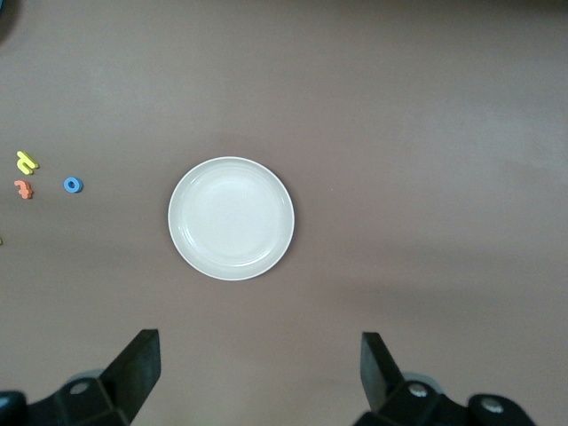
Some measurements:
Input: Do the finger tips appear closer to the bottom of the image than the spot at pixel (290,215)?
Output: yes
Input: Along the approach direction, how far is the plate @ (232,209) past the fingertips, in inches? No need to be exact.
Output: 16 inches
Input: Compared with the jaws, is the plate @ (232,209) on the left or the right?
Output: left
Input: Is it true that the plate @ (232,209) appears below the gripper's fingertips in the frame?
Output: no
